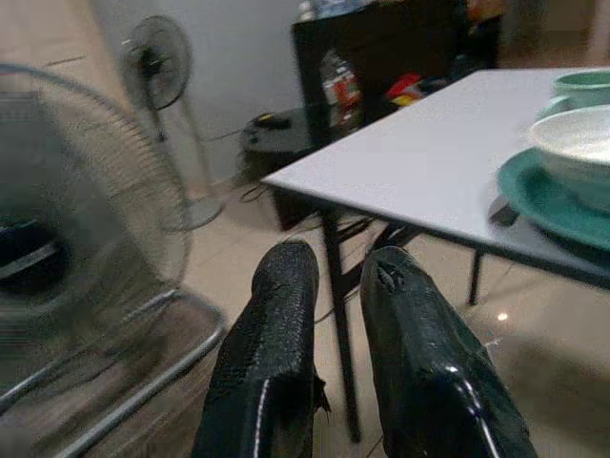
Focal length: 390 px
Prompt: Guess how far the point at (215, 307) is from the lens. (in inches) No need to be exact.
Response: approx. 30in

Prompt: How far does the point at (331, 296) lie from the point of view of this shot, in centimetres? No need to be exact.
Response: approx. 71cm

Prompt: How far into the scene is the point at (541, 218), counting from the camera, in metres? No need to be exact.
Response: approx. 0.30m

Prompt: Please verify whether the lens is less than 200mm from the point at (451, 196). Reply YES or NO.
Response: NO

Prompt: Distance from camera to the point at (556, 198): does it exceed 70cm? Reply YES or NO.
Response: NO

